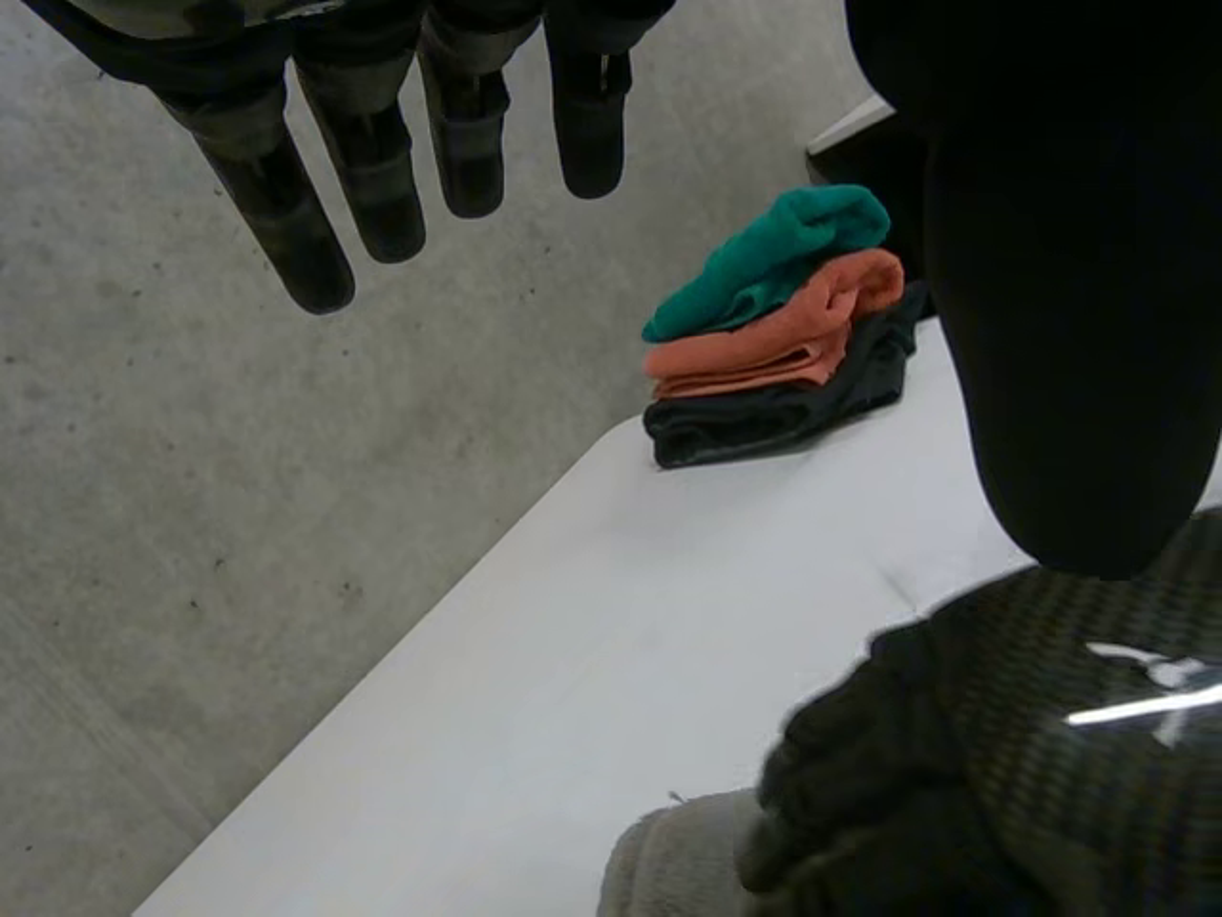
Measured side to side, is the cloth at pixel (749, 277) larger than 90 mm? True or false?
false

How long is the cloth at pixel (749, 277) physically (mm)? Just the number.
240

